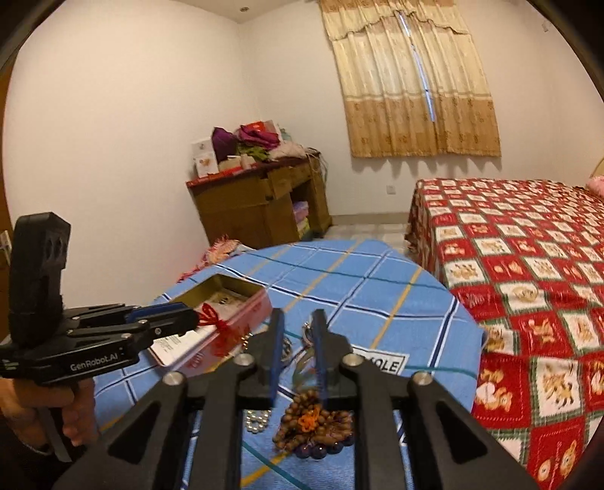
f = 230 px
> In this image, which is closer: the spot at (x=348, y=434) or the spot at (x=439, y=172)? Answer in a sentence.
The spot at (x=348, y=434) sits closer.
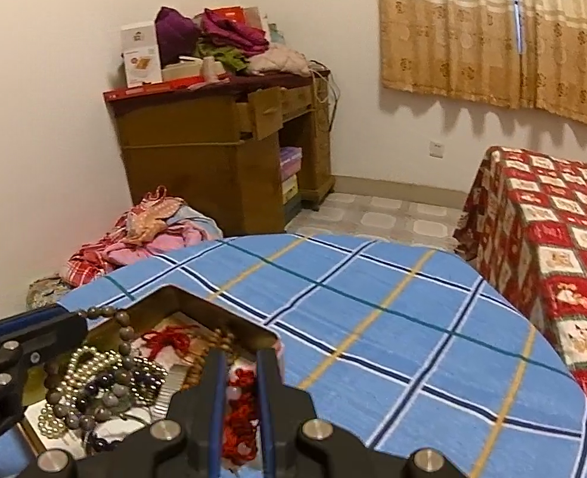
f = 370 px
> In this image, which is closer: the spot at (x=103, y=323) or the spot at (x=233, y=278)? Answer in a sentence.
The spot at (x=103, y=323) sits closer.
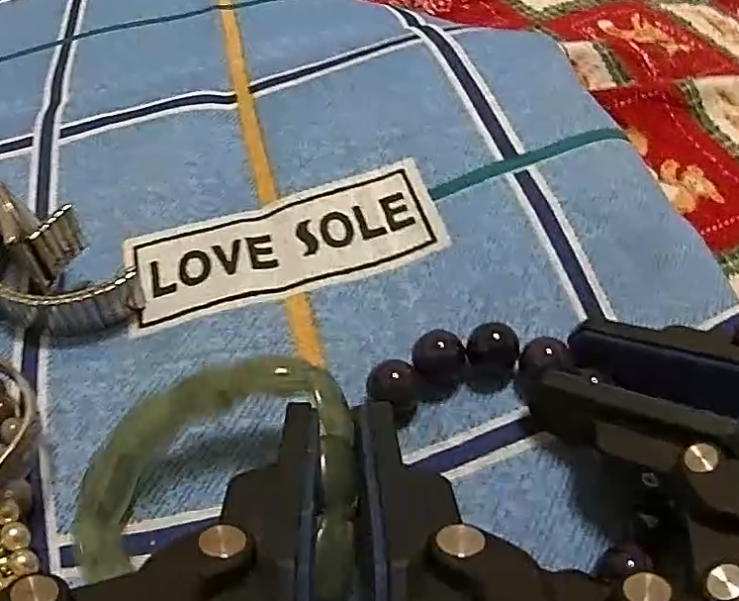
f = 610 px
> In this image, which is closer: the metal watch at (x=39, y=260) or the blue checked cloth at (x=146, y=57)? Answer in a sentence.
The metal watch sits closer.
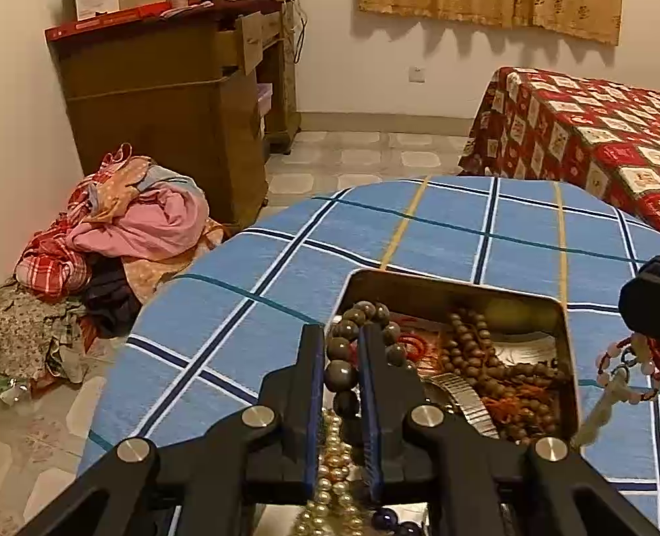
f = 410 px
> In this image, which is closer: the open tin at (x=569, y=359) or the spot at (x=500, y=96)? Answer in a sentence.
The open tin at (x=569, y=359) sits closer.
